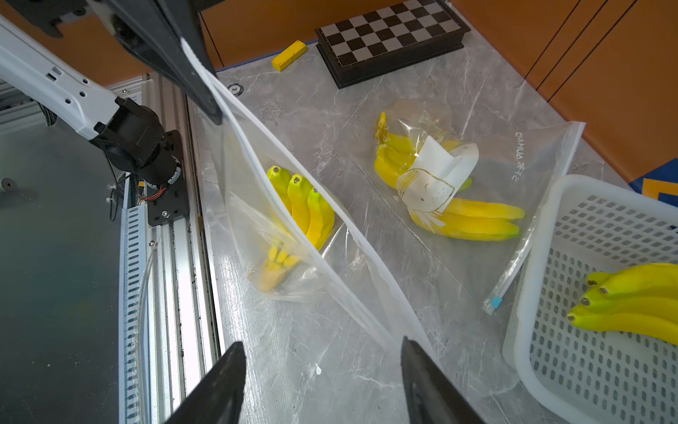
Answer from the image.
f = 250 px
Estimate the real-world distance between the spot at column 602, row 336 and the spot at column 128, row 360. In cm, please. Approximately 66.3 cm.
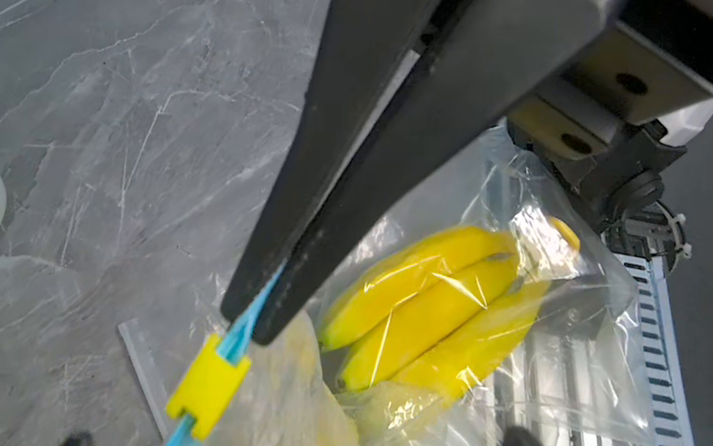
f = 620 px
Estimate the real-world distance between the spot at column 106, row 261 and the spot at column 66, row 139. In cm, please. Approximately 11.5 cm.
